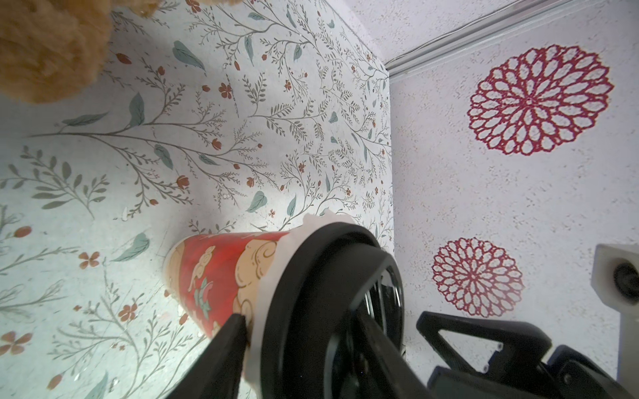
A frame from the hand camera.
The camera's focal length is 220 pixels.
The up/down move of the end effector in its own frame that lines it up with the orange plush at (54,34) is 4.2 inches up.
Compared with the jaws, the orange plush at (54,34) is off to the left.
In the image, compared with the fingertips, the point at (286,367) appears lower.
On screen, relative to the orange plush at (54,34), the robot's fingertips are lower.
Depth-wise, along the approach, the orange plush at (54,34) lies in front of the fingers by 2.7 inches.
